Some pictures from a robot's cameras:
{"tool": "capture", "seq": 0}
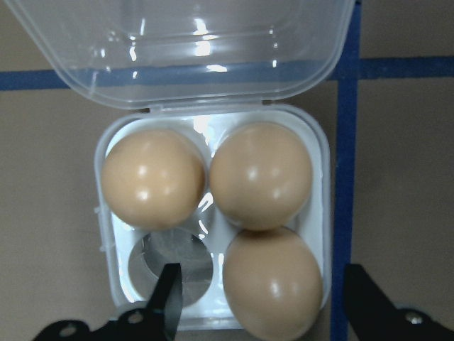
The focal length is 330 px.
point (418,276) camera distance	18.0 cm.
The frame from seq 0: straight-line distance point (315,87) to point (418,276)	11.8 cm.
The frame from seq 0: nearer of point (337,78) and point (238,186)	Point (238,186).
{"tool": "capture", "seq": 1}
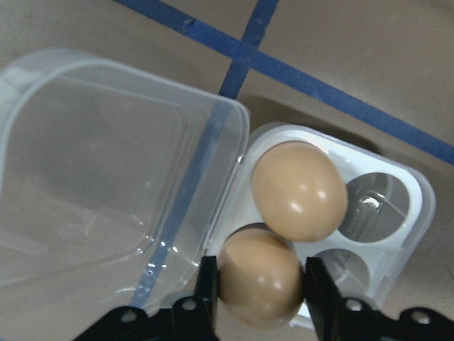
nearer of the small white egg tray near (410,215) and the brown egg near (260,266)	The brown egg.
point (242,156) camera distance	15.8 cm.
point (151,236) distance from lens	19.1 cm.
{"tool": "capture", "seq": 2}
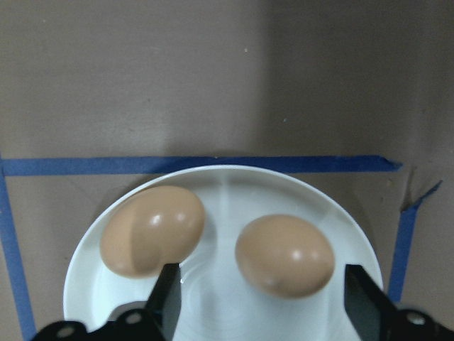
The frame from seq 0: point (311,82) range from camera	16.6 cm.
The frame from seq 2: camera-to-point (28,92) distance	17.1 cm.
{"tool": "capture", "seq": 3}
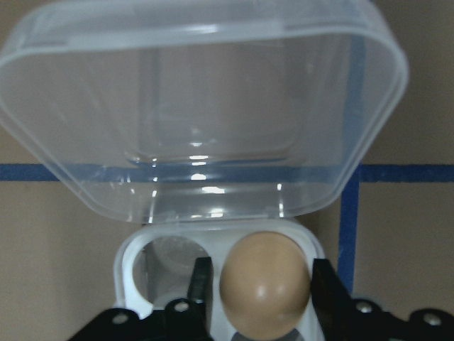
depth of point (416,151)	18.1 cm.
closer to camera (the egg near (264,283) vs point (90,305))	The egg near (264,283).
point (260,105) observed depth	17.7 cm.
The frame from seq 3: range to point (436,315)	10.0 cm.
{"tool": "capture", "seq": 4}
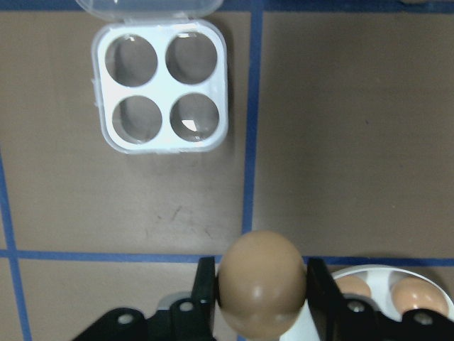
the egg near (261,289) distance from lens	13.4 cm.
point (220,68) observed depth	25.1 cm.
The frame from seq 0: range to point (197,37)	16.5 cm.
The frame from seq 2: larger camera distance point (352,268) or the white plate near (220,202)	The white plate near (220,202).
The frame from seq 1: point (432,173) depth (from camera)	19.9 cm.
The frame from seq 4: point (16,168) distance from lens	30.8 cm.
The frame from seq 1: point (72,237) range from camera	18.9 cm.
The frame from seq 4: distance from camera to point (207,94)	25.6 cm.
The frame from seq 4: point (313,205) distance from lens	31.3 cm.
